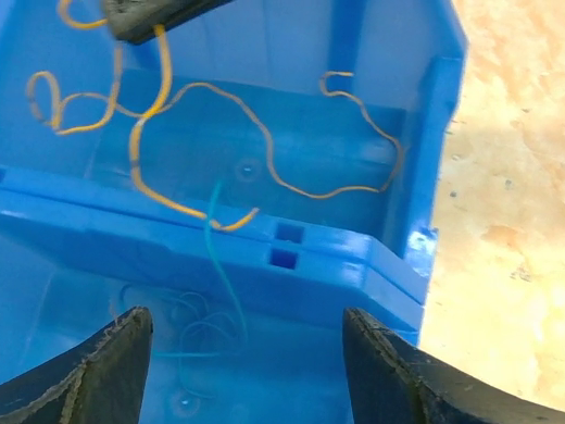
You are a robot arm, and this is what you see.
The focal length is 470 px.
Prompt: In this picture, the blue bin seen at (15,269) is left of the gripper or right?
Response: Horizontally, the blue bin seen at (15,269) is offset from the gripper to the left.

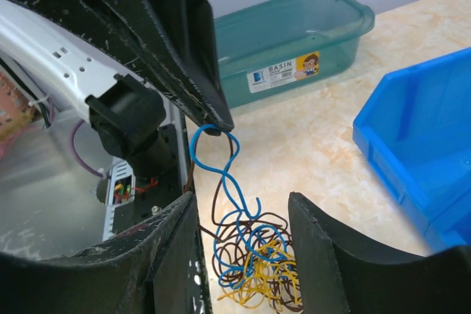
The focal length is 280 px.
Prompt: In this picture, the blue bin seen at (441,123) is left of the gripper or right?
Response: Horizontally, the blue bin is offset from the gripper to the right.

